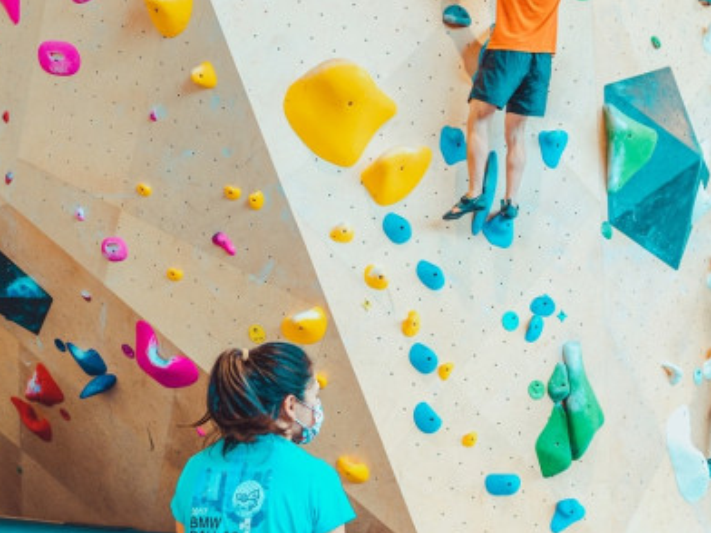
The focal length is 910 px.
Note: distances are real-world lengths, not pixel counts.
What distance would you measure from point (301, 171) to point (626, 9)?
2160mm

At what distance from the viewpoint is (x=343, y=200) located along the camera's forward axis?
13.2ft

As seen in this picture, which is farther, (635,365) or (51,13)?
(635,365)

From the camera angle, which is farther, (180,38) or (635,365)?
(635,365)

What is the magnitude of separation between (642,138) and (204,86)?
2417mm

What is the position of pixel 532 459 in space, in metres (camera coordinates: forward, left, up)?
(4.48, -0.82, -0.92)

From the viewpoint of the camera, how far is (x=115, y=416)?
4.92 meters

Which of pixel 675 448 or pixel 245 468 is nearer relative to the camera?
pixel 245 468

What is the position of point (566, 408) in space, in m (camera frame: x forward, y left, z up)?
(4.57, -1.00, -0.69)

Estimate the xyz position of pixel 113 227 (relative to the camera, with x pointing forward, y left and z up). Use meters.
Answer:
(4.25, 1.16, 0.19)

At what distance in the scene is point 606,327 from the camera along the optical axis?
4.79 metres

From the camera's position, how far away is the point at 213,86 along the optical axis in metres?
3.89

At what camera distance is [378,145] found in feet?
13.4

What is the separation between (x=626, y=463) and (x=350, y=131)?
89.4 inches

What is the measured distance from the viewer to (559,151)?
4.57 m

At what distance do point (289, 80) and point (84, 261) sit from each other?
137 cm

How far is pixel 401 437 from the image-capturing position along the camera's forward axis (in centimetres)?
416

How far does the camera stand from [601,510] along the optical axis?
471 cm

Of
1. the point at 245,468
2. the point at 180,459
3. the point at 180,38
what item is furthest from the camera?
the point at 180,459

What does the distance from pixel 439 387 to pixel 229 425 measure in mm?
2613

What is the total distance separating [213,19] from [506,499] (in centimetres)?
259

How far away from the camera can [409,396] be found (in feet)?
13.7

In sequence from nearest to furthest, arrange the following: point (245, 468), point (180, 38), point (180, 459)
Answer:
point (245, 468) < point (180, 38) < point (180, 459)
